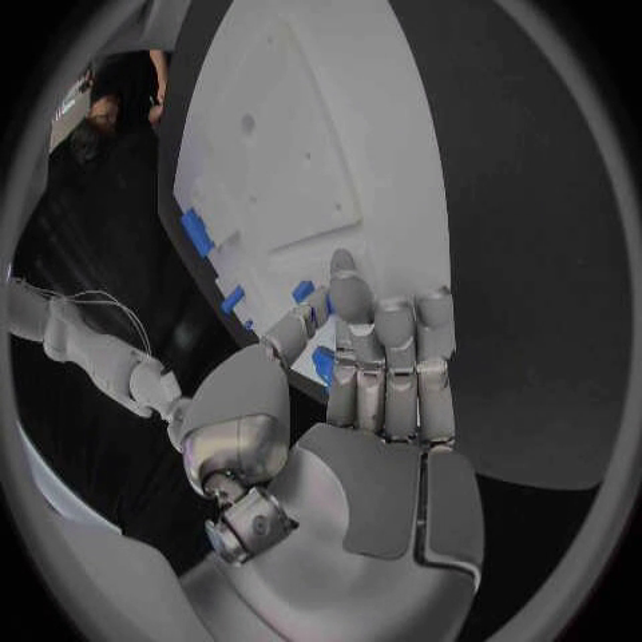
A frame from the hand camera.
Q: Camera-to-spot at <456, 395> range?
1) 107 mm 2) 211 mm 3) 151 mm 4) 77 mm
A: 3
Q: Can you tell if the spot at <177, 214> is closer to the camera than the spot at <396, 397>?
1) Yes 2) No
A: 2
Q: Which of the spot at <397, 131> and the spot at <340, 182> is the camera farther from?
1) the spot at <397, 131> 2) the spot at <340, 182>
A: 2
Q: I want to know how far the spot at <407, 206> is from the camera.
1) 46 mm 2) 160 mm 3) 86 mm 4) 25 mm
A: 3
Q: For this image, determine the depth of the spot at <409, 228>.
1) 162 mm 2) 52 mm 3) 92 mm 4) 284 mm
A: 3
